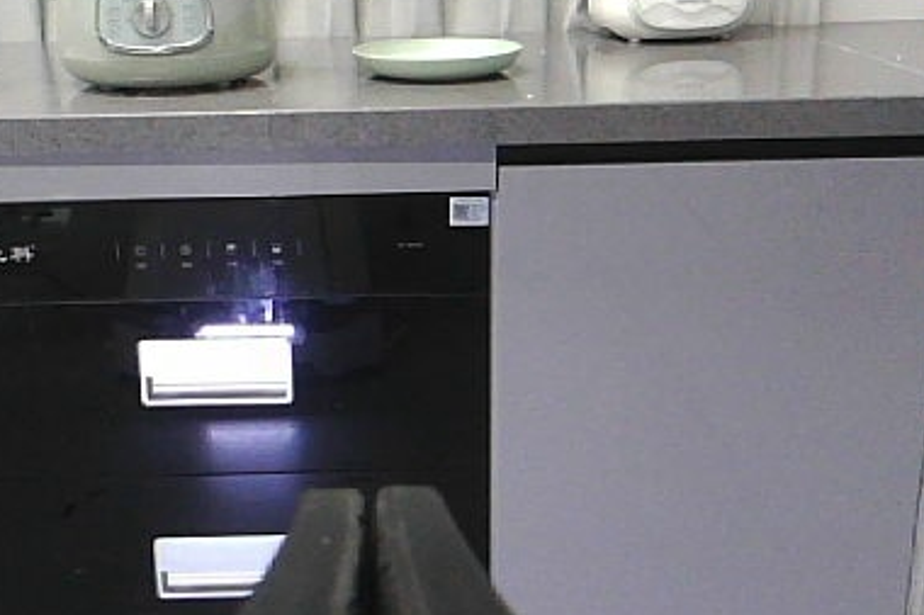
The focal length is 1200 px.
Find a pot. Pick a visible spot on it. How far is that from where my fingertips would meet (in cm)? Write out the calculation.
Where the fingertips would meet: pixel (373, 578), depth ≈ 12.0 cm
Pot: pixel (190, 23), depth ≈ 125.6 cm
Ahead = object depth - fingertip depth = 125.6 - 12.0 = 113.6 cm
Right of the fingertips ≈ -18.9 cm
Down from the fingertips ≈ -29.6 cm
Straight-line distance = √(ahead² + right² + down²) = √(113.6² + (-18.9)² + (-29.6)²) = 118.9 cm
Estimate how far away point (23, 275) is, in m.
1.252
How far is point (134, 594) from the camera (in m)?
1.385
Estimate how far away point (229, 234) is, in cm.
123.8
